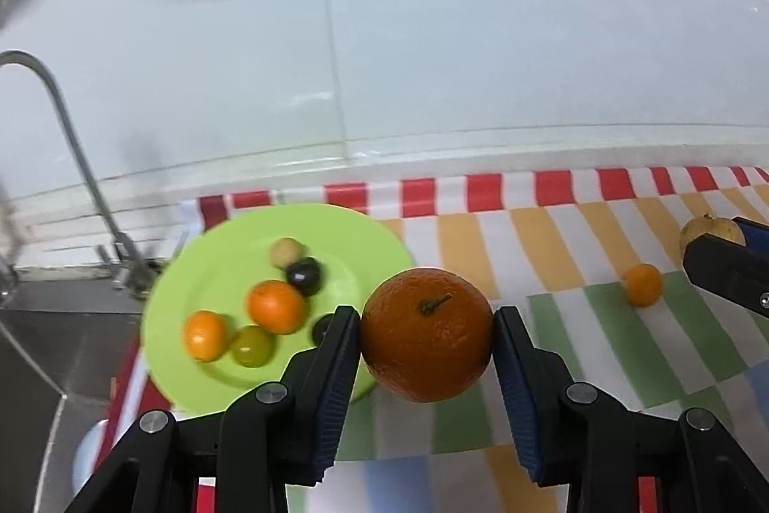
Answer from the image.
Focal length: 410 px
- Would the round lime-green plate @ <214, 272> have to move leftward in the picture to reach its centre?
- No.
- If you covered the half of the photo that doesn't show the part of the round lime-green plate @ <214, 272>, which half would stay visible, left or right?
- Left.
